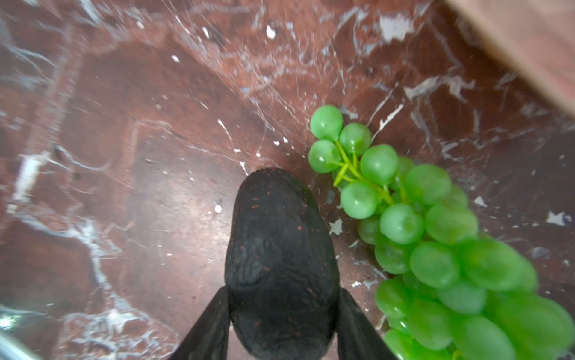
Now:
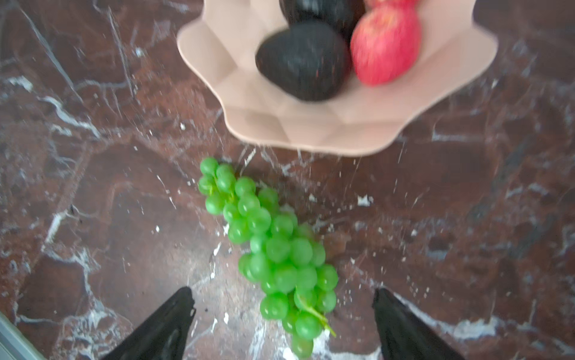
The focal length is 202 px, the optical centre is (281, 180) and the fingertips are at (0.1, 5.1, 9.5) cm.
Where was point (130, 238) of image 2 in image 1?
[170, 216]
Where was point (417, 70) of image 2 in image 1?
out of view
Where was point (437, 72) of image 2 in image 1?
out of view
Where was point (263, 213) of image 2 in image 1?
[505, 256]
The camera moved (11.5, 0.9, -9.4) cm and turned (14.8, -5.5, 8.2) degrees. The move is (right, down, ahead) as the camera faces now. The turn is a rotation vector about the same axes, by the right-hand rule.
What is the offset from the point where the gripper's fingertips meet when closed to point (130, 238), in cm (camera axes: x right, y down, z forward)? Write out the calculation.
In image 1: (170, 216)
Lens distortion: small
Corrected for the turn = (170, 216) rotated by (-14.8, 5.5, -8.2) degrees = (195, 286)
Parallax in x = 195 - 130 = 65 px
Pixels from centre = 195 - 281 = -86 px
Depth = (focal length · move right - pixels from centre · move ahead) / parallax = (202 · 11.5 - (-86) · (-9.4)) / 65 = (2323 - 808.4) / 65 = 1514.6 / 65 = 23.3 cm
Right of the camera ≈ -17.5 cm
Down from the camera ≈ 6.2 cm
From the fingertips = (right, down, depth) - fingertips = (-17.5, 6.2, 23.3) - (0.1, 5.1, 9.5) = (-17.6, 1.1, 13.8) cm
Between the fingers? no
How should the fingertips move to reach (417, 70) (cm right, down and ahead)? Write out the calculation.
In image 1: out of view, so can't triangulate
Depth ≈ 17.8 cm
Right of the camera ≈ 12.0 cm
Down from the camera ≈ -9.0 cm
From the fingertips = (right, down, depth) - fingertips = (12.0, -9.0, 17.8) - (0.1, 5.1, 9.5) = (11.9, -14.1, 8.3) cm
Between the fingers? no
